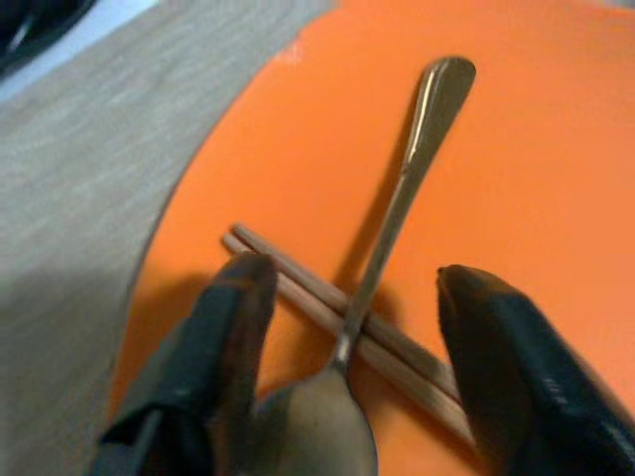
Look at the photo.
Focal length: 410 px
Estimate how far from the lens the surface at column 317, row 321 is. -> approx. 12.3 centimeters
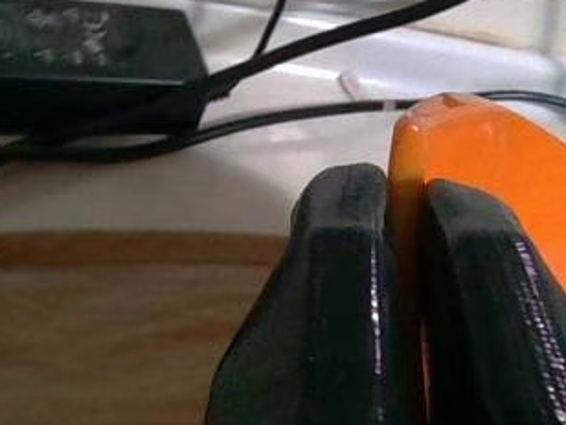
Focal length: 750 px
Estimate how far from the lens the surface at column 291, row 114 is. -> approx. 36.2 centimeters
